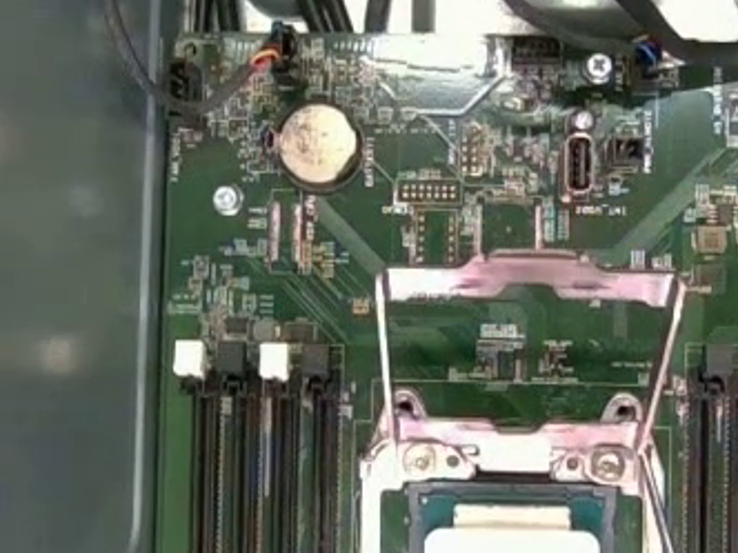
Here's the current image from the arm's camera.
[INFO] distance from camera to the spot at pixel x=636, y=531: 212mm.
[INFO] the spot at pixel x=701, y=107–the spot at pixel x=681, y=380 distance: 70mm.
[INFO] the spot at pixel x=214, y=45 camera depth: 234mm.
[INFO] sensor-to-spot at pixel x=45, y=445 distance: 181mm.
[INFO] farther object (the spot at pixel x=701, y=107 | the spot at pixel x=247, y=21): The spot at pixel x=247, y=21.
